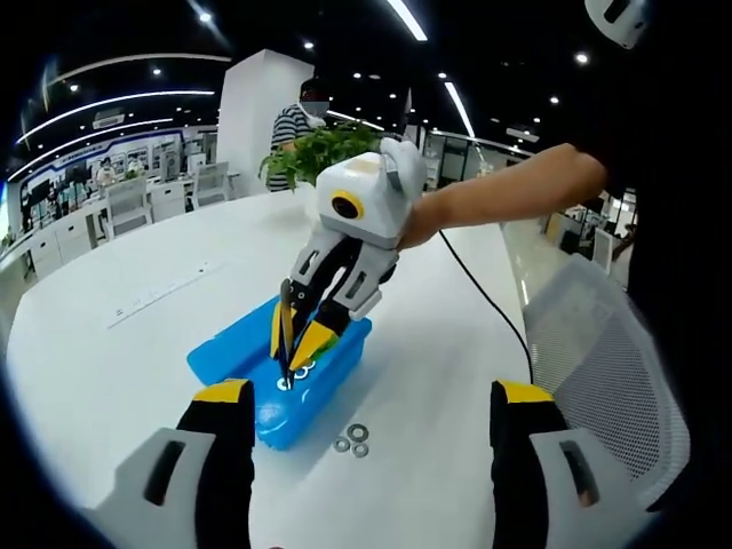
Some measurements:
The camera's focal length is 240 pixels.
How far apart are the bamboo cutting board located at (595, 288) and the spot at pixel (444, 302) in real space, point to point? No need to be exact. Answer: Not in the image
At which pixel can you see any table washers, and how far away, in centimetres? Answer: (353, 435), 19 cm
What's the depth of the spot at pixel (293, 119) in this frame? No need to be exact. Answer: 124 cm
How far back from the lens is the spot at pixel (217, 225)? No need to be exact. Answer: 65 cm
